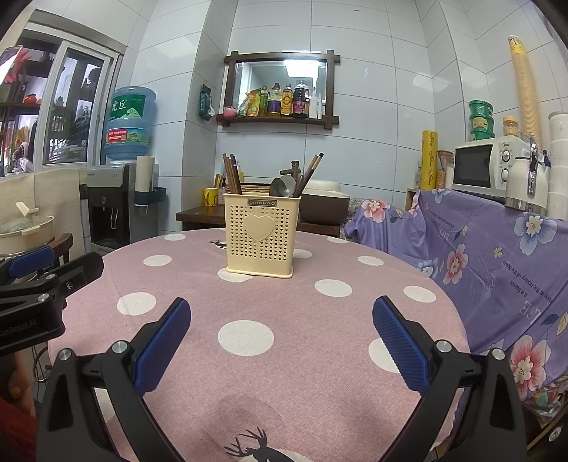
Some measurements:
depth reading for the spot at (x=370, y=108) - 49.1 inches.
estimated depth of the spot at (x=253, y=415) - 5.9 inches.
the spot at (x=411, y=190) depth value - 49.1 inches.
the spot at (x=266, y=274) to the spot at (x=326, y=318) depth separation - 5.1 inches.
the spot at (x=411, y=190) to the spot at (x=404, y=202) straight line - 4.8 inches.
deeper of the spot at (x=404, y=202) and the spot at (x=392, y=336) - The spot at (x=404, y=202).
